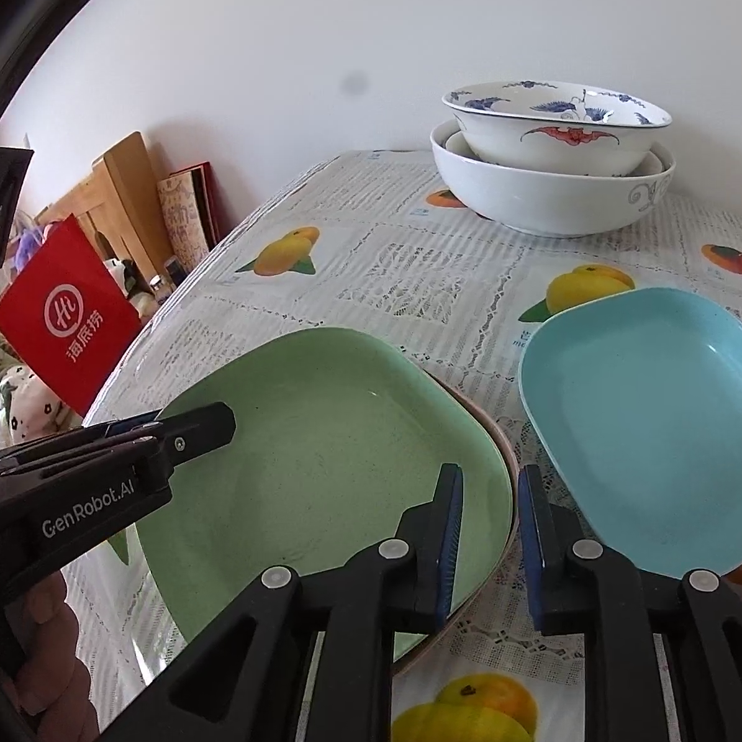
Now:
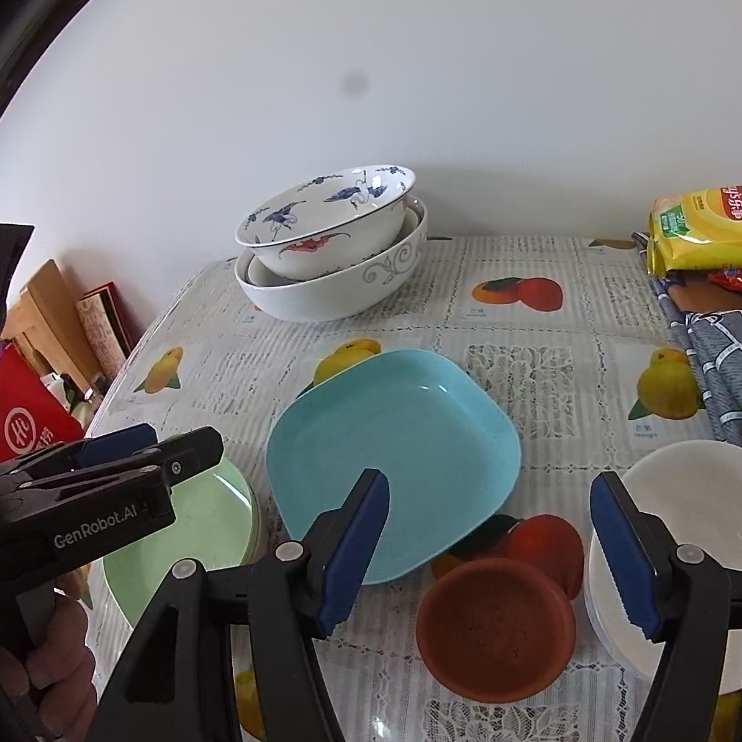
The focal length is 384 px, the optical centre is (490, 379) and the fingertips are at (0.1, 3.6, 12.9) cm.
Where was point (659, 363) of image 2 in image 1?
out of view
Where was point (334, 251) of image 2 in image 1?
[590, 154]
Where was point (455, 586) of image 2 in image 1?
out of view
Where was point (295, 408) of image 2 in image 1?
[552, 327]
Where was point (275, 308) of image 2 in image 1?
[485, 200]
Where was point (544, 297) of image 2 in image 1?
out of view
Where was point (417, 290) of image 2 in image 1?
[640, 231]
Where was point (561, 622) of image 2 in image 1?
out of view
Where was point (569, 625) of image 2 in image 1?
out of view
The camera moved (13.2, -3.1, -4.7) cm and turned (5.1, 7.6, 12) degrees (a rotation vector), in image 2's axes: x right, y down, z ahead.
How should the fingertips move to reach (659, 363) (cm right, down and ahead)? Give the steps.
In image 1: out of view, so can't triangulate
Estimated depth: about 27.3 cm
Right of the camera: about 12.9 cm
Down from the camera: about -1.2 cm
From the fingertips = (right, down, depth) - fingertips = (12.9, -1.2, 27.3) - (0.1, 3.6, 12.9) = (12.8, -4.8, 14.4) cm
Between the fingers? no
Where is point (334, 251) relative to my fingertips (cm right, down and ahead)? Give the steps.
In image 1: (590, 154)
Lens distortion: too large to triangulate
Estimated depth: about 27.2 cm
Right of the camera: about -12.2 cm
Down from the camera: about -10.1 cm
From the fingertips = (right, down, depth) - fingertips = (-12.2, -10.1, 27.2) - (0.1, 3.6, 12.9) = (-12.3, -13.7, 14.3) cm
Between the fingers? no
